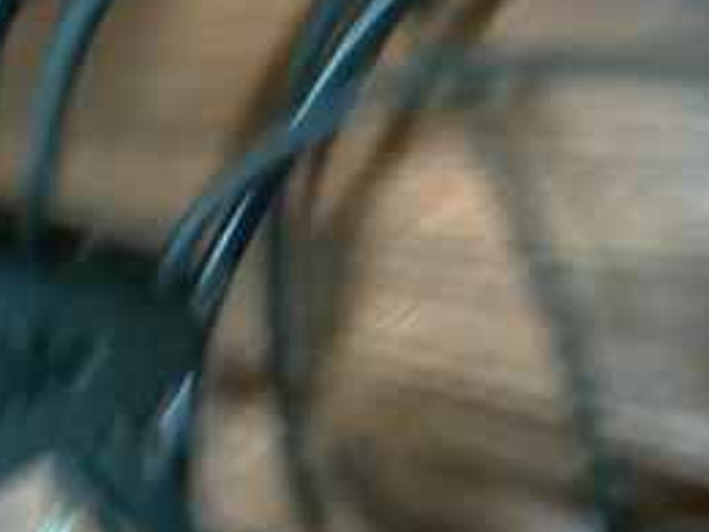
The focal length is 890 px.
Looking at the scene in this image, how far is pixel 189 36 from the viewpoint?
0.156m

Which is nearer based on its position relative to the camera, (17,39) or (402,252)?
(402,252)

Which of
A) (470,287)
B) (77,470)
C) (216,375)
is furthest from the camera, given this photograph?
(77,470)

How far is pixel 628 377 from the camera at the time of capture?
12.1 centimetres

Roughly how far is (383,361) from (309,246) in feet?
0.075

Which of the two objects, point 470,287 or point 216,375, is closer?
point 470,287

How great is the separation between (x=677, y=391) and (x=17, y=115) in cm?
14.9

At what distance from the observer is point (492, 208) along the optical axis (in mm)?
128

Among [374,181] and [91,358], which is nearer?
[91,358]

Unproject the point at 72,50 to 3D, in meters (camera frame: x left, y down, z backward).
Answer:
(0.058, -0.044, -0.178)

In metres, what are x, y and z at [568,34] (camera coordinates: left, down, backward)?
(-0.027, -0.029, -0.116)

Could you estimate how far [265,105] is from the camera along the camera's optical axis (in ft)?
0.489

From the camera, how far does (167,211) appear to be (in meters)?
0.170

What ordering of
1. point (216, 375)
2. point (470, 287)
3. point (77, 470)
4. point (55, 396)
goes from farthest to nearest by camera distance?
point (77, 470)
point (216, 375)
point (470, 287)
point (55, 396)

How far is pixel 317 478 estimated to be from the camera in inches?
6.33

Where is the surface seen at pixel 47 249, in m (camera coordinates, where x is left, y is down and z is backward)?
(0.037, -0.002, -0.105)

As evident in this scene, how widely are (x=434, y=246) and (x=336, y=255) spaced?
0.063 ft

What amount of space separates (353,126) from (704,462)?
0.069m

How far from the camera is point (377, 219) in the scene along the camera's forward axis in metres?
0.140

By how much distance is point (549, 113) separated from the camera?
4.71 inches

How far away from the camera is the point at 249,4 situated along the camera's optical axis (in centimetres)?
14.7

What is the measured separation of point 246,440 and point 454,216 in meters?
0.067

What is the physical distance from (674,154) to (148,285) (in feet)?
0.221
